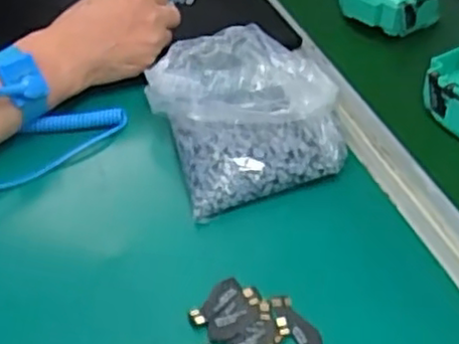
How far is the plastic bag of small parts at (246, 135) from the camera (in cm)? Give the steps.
Edge pixels: (174, 146), (337, 88)
Actual size: about 11.9 cm
Apparent size = sqrt((337 - 174)^2 + (146 - 88)^2) = 173 px
Focal length: about 690 px
Distance = focal length * actual size / apparent size = 690 * 11.9 / 173 = 47.5 cm
